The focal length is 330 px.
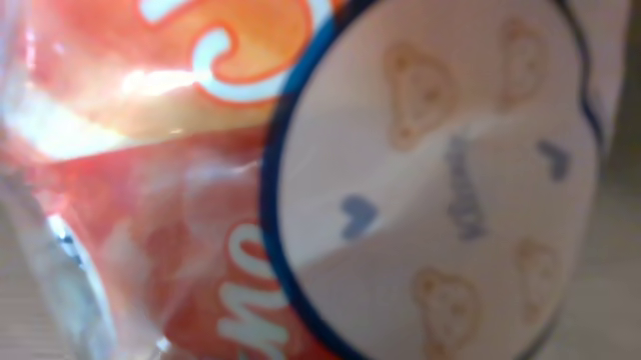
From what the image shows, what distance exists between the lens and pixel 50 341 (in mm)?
169

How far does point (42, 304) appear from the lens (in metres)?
0.162

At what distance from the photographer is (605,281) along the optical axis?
0.092 meters

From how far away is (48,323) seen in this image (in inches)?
6.58

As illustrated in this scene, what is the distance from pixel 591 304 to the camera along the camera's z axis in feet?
0.308

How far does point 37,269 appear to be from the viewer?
15.6 centimetres

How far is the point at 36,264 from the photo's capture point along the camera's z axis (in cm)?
15.5

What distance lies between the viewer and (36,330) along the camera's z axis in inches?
6.78
